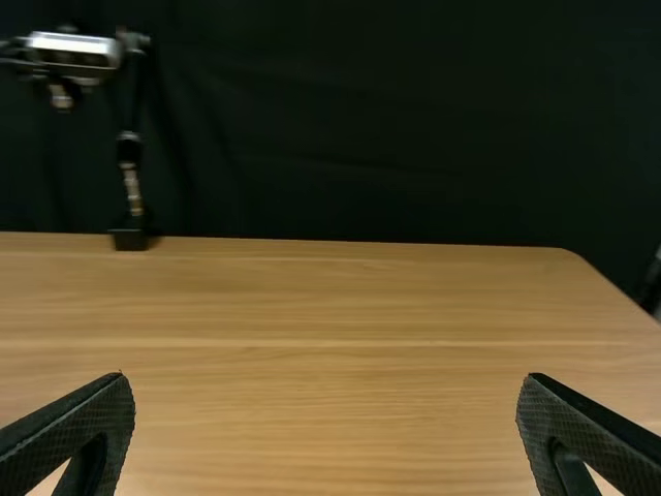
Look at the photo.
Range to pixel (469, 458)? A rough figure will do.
Roughly 0.33m.
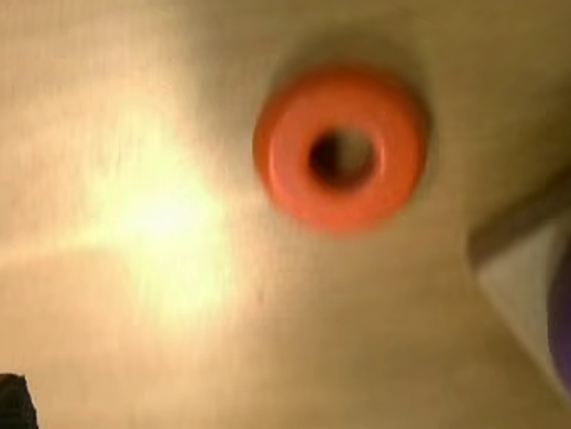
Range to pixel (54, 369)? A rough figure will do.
Roughly 0.21m.
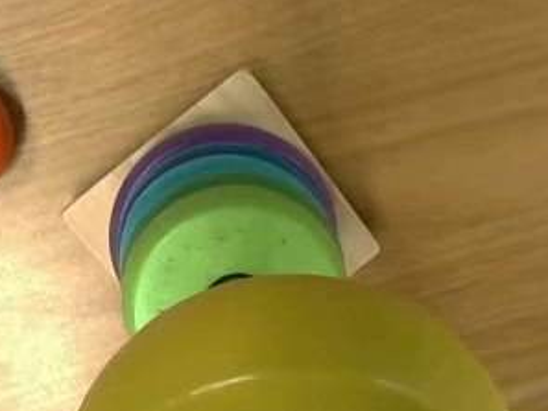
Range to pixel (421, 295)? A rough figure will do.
Roughly 0.29m.
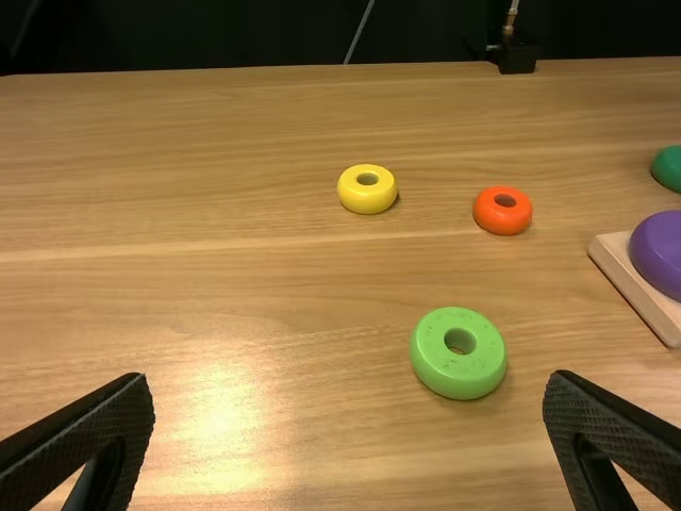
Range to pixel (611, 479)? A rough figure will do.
Roughly 0.06m.
